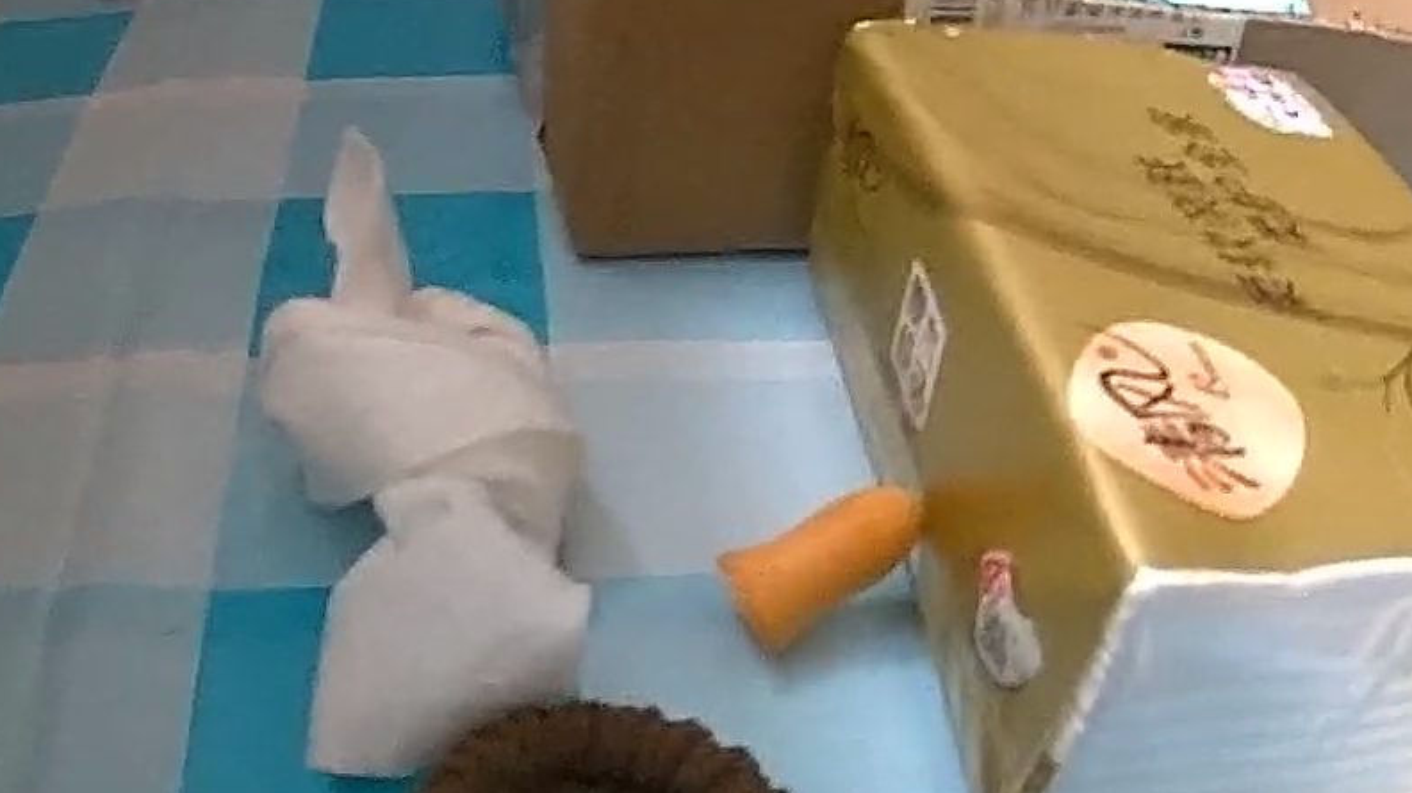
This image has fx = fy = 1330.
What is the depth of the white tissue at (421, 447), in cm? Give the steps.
Actual size ≈ 4.1 cm
Endpoints: (301, 463), (575, 428)
Apparent size = √((575 − 301)² + (463 − 428)²) = 276 px
Depth = focal length × actual size ÷ apparent size = 1330 × 4.1 ÷ 276 = 19.8 cm
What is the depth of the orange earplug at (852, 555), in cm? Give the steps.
Actual size ≈ 3.0 cm
Endpoints: (737, 610), (920, 523)
Apparent size = √((920 − 737)² + (610 − 523)²) = 203 px
Depth = focal length × actual size ÷ apparent size = 1330 × 3.0 ÷ 203 = 19.7 cm
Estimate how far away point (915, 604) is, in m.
0.197
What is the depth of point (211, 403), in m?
0.230
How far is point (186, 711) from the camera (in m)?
0.184
